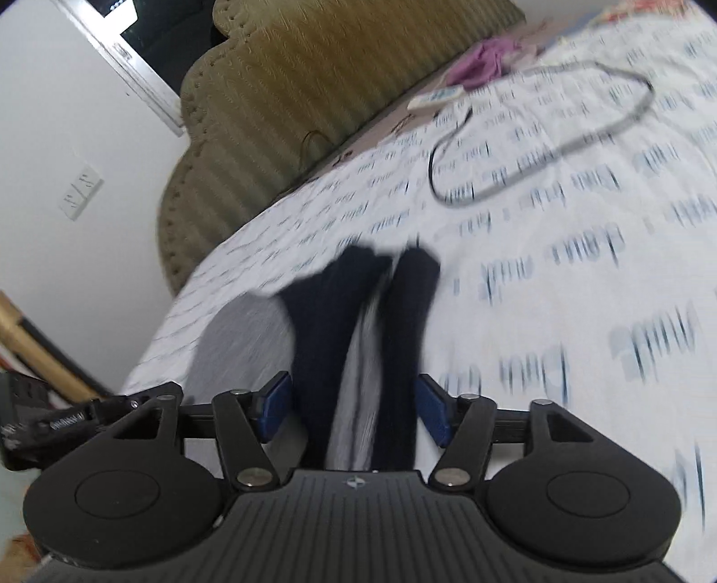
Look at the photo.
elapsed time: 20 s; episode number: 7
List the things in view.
Gripper, grey and black fabric, printed sheet, headboard, cable, purple cloth, wall plate.
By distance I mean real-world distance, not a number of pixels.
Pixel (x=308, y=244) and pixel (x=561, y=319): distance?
343 millimeters
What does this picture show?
A two-fingered gripper is at a piece of grey and black fabric on a bed with a white printed sheet.
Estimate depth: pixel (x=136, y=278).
924 millimeters
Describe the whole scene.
The view is tilted and looks across a bed covered in a white sheet with a dark repeated print. A black gripper with blue parts on its fingers is in front, with bunched grey and black fabric between them. Behind are a padded olive-brown headboard, a dark cable, a purple cloth and a pale wall with a white wall plate.
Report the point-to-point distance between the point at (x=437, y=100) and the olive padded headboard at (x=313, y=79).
497 millimeters
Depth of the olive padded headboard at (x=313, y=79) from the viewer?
953 millimeters
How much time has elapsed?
20 seconds have elapsed.
